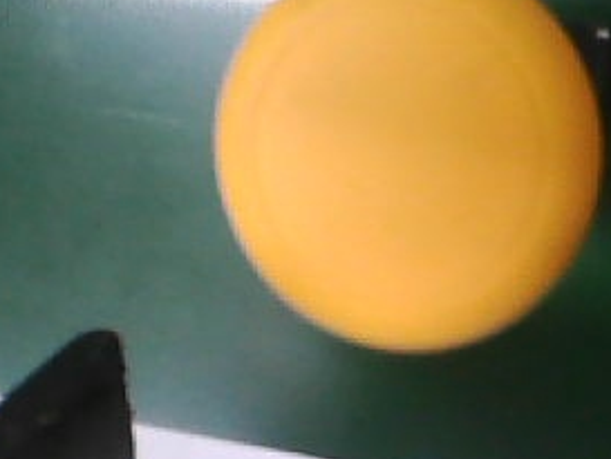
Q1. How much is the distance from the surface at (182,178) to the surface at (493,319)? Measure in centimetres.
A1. Around 8.7 cm, point to point.

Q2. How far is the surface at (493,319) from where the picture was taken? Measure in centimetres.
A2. Roughly 11.6 cm from the viewpoint.

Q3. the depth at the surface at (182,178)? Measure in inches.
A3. Roughly 7.5 in from the viewpoint.

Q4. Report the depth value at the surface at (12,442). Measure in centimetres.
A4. Roughly 9.4 cm from the viewpoint.

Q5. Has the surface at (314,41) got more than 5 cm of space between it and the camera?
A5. Yes

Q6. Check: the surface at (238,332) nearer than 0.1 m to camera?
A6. No

